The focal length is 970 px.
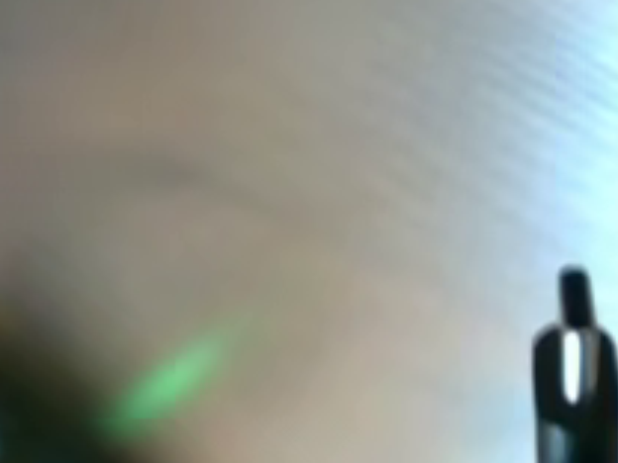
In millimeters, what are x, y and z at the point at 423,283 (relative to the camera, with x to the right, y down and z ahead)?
(29, 13, 241)

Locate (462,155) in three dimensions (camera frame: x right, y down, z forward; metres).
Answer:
(0.033, -0.016, 0.205)

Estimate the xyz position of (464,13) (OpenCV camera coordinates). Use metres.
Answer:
(0.030, -0.042, 0.183)

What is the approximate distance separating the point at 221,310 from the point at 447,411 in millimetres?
98

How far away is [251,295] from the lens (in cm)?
31.3

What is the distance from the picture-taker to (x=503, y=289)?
0.718 feet

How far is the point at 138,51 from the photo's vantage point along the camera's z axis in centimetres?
28.4

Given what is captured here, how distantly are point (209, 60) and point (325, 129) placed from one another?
0.132ft

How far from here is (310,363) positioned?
1.009 ft

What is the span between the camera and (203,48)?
10.17 inches

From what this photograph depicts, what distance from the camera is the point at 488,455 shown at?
0.854 ft

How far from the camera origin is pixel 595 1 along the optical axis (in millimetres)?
158

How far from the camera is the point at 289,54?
0.233 meters

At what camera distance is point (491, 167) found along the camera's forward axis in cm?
20.0

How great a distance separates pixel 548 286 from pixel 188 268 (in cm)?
15.6
